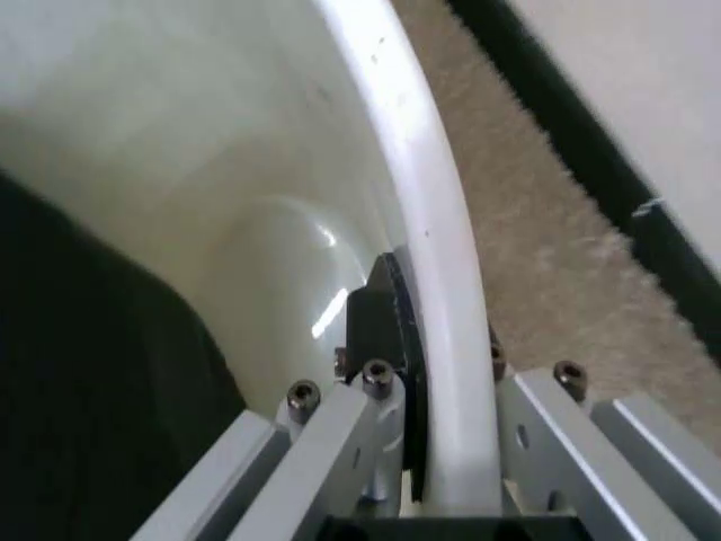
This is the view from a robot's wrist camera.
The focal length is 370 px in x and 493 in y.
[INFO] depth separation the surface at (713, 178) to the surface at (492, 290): 97 mm
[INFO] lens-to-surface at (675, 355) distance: 320 mm
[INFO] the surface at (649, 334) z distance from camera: 323 mm
